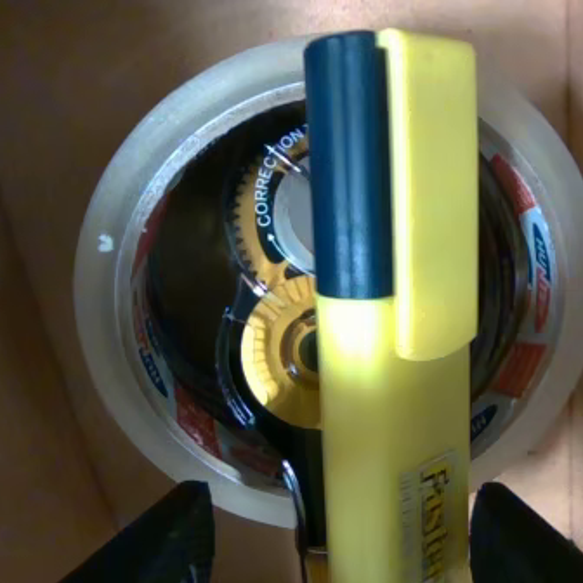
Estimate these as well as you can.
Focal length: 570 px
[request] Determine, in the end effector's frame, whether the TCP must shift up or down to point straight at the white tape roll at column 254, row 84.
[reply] up
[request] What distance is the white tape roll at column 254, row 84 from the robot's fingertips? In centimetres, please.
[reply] 7.1 cm
